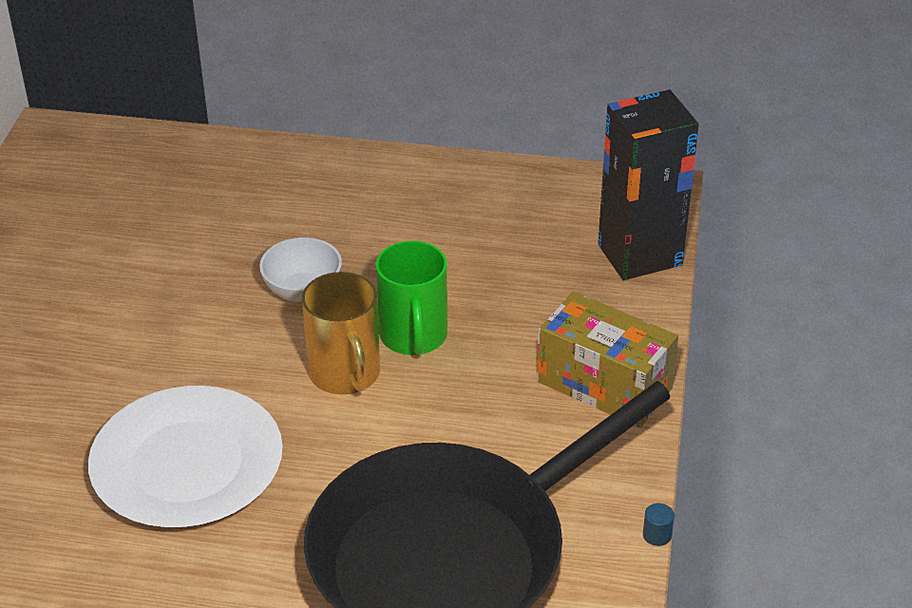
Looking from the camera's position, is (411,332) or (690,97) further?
(690,97)

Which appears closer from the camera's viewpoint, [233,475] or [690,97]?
[233,475]

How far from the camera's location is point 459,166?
2.02 meters

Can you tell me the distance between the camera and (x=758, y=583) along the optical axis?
272.5cm

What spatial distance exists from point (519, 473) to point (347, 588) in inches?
7.84

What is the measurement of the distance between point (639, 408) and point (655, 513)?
0.366 feet

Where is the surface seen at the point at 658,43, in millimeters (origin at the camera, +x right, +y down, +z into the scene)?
(487, -626, 3946)

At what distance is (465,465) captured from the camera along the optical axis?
1.61 m

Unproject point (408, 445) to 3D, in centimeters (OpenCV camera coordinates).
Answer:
(-4.6, 13.8, 161.2)

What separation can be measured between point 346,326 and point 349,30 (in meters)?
2.43

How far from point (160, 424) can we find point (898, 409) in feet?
5.71

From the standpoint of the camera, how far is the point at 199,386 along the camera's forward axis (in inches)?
67.64

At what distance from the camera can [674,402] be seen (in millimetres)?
1718

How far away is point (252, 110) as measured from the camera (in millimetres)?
3744

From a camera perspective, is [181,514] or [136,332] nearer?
[181,514]

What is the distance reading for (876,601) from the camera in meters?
2.70

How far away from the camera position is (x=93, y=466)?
1634 millimetres

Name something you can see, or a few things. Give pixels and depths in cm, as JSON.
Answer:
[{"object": "pan", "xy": [447, 522], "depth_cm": 159.1}, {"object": "mug", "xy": [341, 342], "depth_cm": 167.9}]
